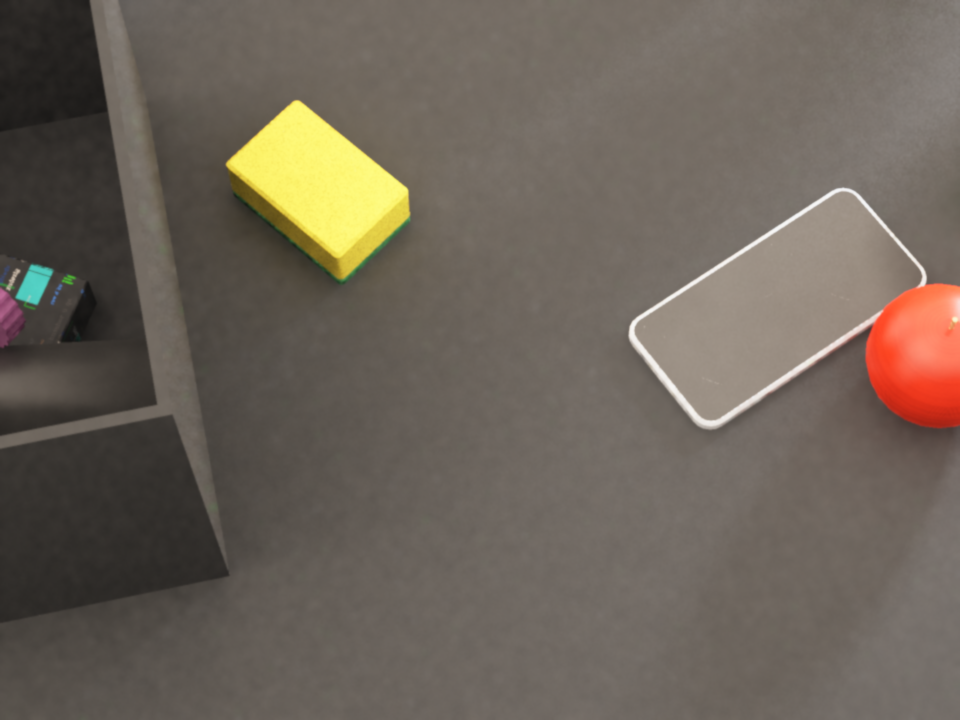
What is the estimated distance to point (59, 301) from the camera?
1.184 meters

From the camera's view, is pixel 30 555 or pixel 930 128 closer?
pixel 30 555

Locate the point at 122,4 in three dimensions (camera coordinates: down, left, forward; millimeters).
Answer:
(-212, 213, 1301)

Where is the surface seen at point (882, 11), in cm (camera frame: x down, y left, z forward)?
(-20.7, -23.9, 129.4)

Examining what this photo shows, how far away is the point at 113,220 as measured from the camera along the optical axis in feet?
4.061

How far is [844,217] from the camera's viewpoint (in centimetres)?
122.8

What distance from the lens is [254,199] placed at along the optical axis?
122.2 cm

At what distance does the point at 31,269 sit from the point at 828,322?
43.8 centimetres

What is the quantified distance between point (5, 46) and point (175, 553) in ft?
0.983

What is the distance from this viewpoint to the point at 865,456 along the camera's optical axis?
3.863ft

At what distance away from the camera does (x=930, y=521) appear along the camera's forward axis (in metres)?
1.162

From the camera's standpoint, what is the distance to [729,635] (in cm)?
113.7

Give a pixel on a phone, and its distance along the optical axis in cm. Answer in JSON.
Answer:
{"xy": [775, 308], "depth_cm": 120.5}

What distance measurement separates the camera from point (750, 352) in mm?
1194

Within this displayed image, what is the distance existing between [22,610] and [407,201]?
12.04 inches

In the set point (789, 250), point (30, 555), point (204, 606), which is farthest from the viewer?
point (789, 250)

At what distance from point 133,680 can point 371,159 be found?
1.083 ft

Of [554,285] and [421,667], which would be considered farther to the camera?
[554,285]
